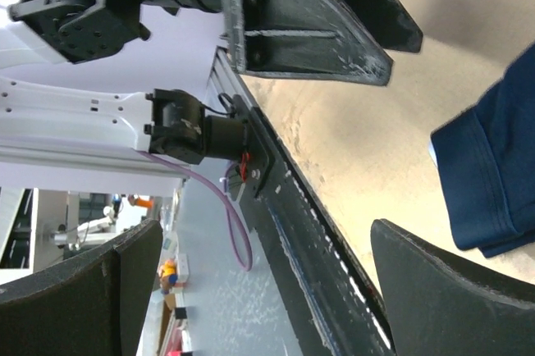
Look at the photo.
Question: How far is the fabric at column 523, row 149 displaced sideways from the gripper fingers? (Unit: mm)
Answer: 126 millimetres to the right

